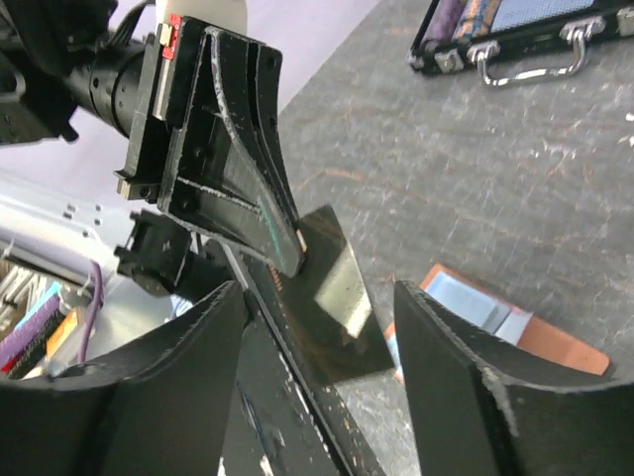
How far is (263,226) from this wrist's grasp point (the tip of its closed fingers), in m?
0.079

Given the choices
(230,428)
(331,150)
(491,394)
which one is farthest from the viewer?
(331,150)

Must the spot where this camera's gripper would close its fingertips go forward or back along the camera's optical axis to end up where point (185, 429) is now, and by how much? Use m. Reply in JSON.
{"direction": "back", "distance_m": 0.064}

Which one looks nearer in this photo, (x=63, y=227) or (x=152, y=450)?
(x=152, y=450)

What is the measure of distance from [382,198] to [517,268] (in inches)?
7.00

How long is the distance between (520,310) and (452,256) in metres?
0.084

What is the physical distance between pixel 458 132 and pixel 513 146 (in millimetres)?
70

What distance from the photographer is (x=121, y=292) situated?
794 millimetres

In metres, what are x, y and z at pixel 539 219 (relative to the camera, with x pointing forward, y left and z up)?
(0.359, -0.189, 0.016)

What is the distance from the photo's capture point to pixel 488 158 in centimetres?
42.2

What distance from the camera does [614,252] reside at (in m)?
0.310

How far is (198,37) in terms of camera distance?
20.1 cm

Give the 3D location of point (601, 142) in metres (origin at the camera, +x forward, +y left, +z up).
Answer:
(0.356, -0.241, 0.081)

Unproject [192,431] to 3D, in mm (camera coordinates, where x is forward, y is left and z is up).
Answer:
(90, 26, -41)

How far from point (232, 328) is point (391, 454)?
27.3cm

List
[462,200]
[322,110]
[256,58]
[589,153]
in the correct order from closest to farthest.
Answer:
[256,58]
[589,153]
[462,200]
[322,110]

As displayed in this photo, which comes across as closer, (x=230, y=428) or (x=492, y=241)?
(x=492, y=241)

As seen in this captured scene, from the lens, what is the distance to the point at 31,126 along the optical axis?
27.9cm

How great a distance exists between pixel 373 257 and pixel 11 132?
327 mm

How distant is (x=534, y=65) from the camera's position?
440 millimetres

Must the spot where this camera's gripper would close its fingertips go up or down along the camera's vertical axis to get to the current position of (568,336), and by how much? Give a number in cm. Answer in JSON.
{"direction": "down", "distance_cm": 5.2}

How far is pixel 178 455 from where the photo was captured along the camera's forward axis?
0.270ft

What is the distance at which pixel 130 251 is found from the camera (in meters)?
0.482

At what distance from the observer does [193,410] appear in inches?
3.59

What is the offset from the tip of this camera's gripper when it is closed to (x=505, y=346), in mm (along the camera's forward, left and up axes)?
(-62, -39, -5)

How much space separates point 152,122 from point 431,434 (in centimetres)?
19.2
